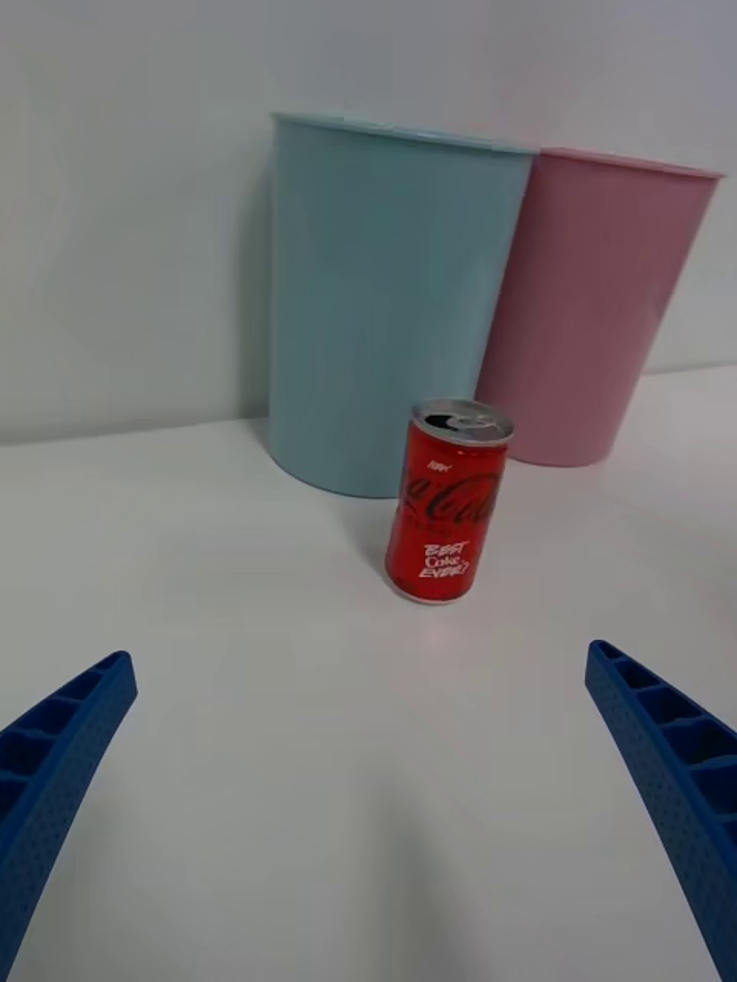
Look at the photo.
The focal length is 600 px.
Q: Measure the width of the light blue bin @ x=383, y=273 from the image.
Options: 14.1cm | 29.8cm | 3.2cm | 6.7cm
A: 14.1cm
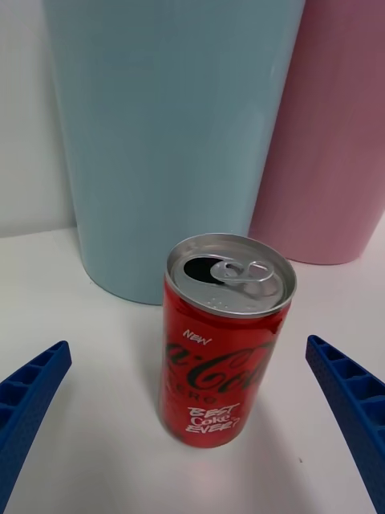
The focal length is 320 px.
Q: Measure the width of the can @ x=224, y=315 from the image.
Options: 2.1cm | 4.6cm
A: 4.6cm
